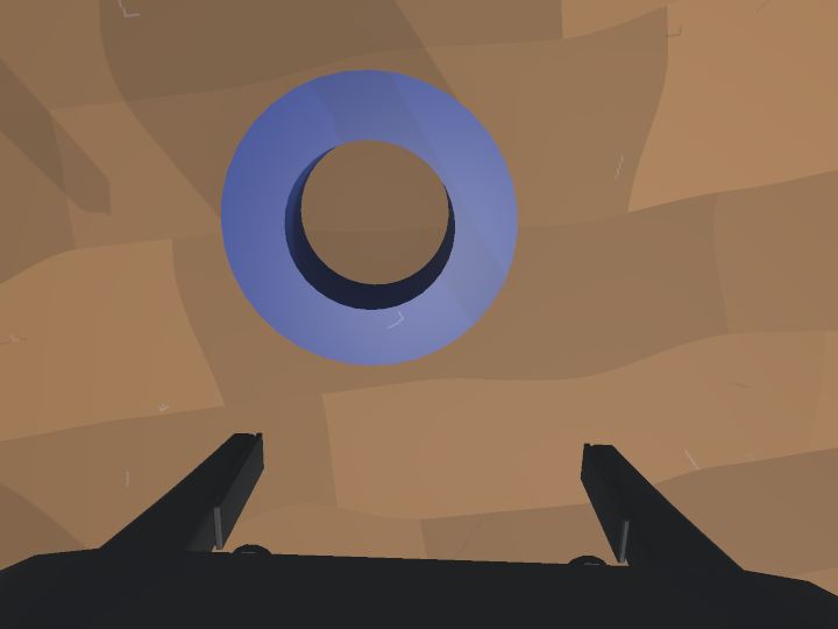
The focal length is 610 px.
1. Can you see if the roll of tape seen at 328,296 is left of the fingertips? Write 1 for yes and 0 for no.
1
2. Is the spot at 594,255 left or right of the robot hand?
It's right for the spot at 594,255.
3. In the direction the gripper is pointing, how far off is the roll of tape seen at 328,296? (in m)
Roughly 0.007 m.
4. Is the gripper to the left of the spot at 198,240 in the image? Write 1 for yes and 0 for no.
0
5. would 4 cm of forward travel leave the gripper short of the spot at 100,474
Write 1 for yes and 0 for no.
0
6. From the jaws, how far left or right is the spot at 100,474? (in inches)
Probably 3.1 in left.
